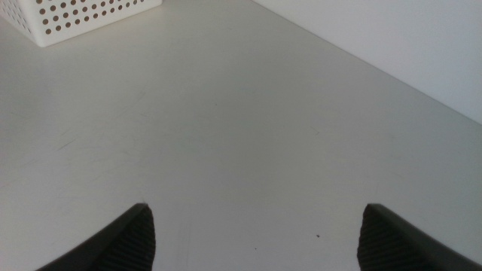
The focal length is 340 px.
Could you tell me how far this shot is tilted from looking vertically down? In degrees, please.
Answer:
42
